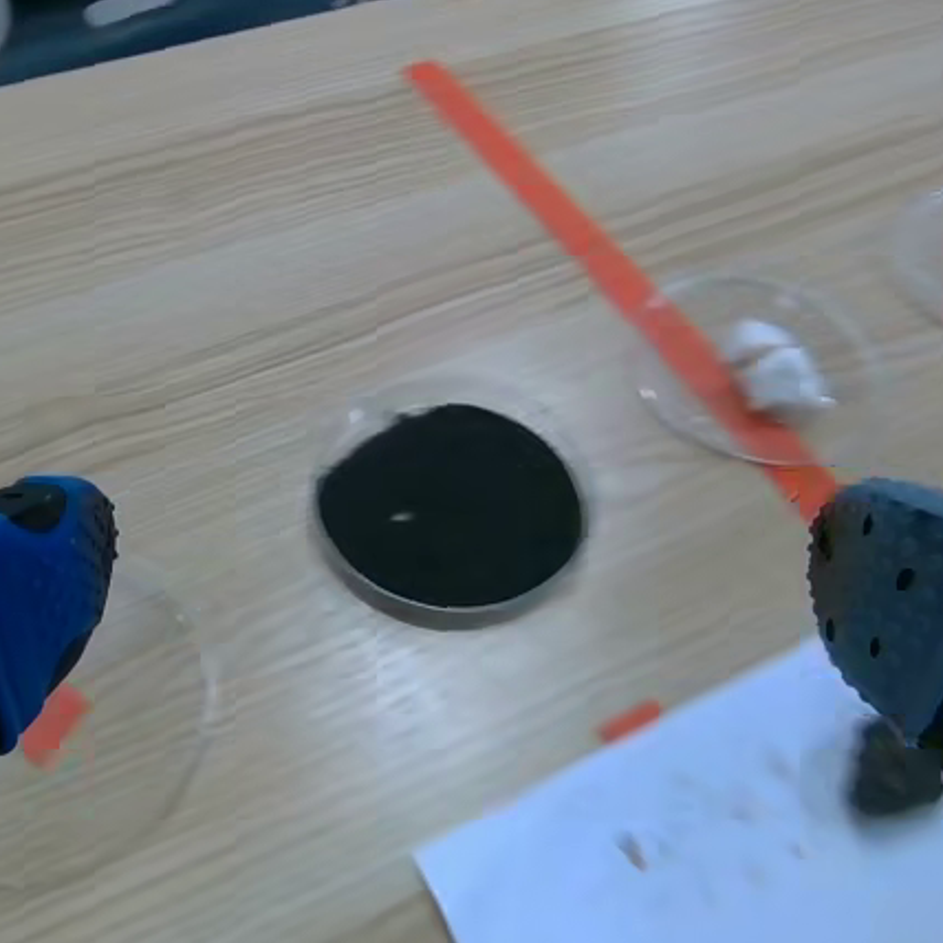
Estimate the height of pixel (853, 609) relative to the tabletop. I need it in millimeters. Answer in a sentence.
Pixel (853, 609) is 141mm above the tabletop.
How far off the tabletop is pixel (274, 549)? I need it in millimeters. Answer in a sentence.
Relative to the tabletop, the height of pixel (274, 549) is 0mm.
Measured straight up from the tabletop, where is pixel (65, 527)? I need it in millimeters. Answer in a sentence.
Relative to the tabletop, the height of pixel (65, 527) is 143mm.
